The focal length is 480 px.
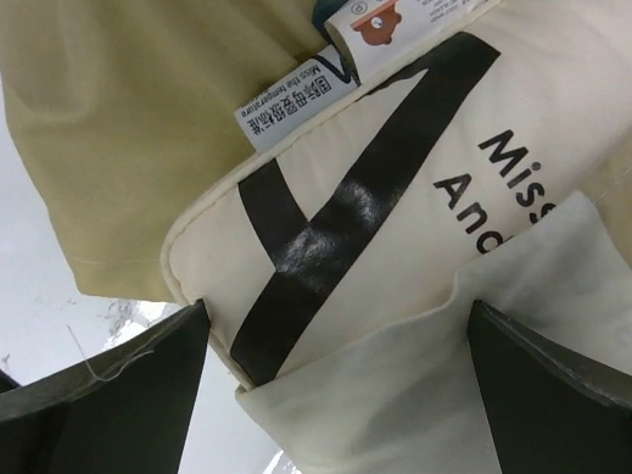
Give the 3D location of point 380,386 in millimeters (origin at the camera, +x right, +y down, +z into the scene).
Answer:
(19, 44, 137)

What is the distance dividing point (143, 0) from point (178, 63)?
0.068 ft

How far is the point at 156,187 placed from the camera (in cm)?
16.4

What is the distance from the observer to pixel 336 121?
0.146 m

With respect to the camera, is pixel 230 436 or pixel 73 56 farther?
pixel 230 436

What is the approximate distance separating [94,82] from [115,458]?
0.387 ft

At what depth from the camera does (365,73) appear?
145 millimetres

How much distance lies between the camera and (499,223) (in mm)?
129

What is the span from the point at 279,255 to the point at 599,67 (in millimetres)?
105

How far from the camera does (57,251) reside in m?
0.228

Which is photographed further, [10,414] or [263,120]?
[263,120]

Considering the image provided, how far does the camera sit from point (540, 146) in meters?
0.129

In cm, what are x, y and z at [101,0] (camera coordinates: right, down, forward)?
(-6.6, -7.3, 15.2)

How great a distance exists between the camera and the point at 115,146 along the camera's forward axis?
162 millimetres

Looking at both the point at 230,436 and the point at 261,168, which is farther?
the point at 230,436

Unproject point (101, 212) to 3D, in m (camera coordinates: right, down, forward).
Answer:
(-0.074, -0.008, 0.169)

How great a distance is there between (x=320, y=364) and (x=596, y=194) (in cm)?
9.2

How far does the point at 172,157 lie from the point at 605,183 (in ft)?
0.438

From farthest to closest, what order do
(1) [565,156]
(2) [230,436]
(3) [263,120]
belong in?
(2) [230,436]
(3) [263,120]
(1) [565,156]

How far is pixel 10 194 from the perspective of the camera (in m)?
0.230

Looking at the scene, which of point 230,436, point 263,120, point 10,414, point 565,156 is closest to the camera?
point 10,414

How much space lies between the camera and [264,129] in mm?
151

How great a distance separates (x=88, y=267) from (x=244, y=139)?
7.7 cm
